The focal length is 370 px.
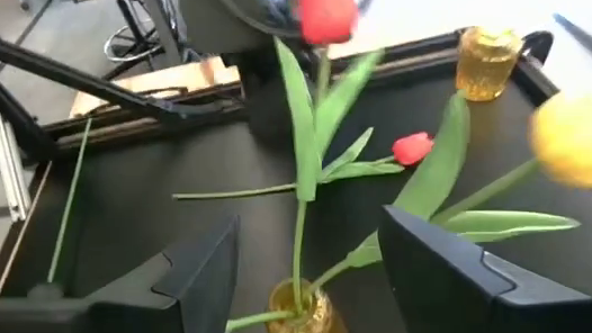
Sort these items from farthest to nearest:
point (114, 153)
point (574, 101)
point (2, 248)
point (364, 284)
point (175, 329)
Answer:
1. point (114, 153)
2. point (2, 248)
3. point (364, 284)
4. point (574, 101)
5. point (175, 329)

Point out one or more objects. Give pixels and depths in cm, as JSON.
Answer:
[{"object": "vase", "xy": [303, 329], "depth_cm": 26.0}]

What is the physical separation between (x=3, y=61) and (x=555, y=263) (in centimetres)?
66.0

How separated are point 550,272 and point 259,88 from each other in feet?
1.29

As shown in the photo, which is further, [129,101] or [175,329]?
[129,101]

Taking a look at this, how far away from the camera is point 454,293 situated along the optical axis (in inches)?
2.86

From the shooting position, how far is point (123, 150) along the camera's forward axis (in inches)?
22.22

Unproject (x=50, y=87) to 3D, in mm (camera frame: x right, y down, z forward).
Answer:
(-1665, -537, 2389)

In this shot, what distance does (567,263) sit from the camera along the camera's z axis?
352mm

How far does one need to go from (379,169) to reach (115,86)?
37.9 centimetres

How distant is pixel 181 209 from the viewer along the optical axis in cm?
46.8

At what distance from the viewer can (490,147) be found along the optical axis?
0.46 metres

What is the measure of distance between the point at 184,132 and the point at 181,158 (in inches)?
2.17

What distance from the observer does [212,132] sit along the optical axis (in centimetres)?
55.8

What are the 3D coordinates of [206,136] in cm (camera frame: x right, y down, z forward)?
(-13.7, -4.6, 55.2)

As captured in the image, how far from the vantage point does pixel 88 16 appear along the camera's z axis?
9.864 feet

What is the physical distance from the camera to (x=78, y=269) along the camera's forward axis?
0.43m

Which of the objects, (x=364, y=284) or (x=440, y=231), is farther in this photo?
(x=364, y=284)
